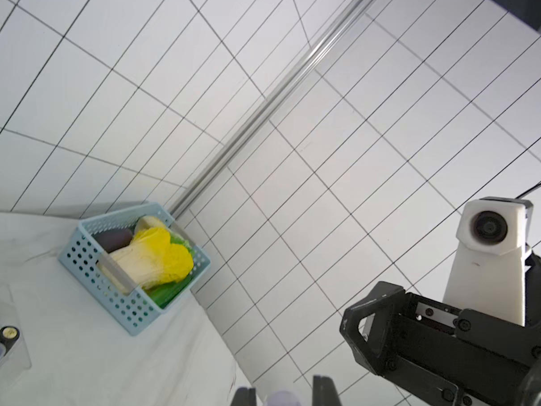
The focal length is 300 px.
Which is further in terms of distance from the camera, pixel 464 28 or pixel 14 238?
pixel 464 28

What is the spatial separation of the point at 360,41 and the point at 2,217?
0.81 m

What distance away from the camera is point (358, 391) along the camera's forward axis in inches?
26.25

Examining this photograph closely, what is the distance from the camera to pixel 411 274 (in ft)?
2.17

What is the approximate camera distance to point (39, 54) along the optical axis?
0.41 m

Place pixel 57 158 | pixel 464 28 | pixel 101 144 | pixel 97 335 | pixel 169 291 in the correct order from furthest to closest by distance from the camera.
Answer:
pixel 464 28
pixel 169 291
pixel 101 144
pixel 57 158
pixel 97 335

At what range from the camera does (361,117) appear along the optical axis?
0.74 m

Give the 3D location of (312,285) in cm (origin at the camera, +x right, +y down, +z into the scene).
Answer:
(10.4, 19.1, 72.6)

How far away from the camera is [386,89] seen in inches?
28.84

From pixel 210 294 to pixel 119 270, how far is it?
14.16 inches

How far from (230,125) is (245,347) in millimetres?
546

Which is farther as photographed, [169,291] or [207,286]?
[207,286]

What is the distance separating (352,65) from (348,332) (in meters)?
0.70

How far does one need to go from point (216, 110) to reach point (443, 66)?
20.30 inches

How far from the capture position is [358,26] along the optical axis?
77.4 cm

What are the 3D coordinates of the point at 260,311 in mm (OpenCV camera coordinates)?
(-25, 265, 761)

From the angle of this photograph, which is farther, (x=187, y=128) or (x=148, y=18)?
(x=187, y=128)

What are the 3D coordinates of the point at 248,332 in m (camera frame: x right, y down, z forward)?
(-0.058, 0.320, 0.764)

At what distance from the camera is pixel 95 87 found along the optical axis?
49.4 cm

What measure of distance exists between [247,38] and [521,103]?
573 mm

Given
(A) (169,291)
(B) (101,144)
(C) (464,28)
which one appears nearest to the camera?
(B) (101,144)

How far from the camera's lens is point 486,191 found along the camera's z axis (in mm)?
638

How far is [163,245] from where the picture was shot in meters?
0.62
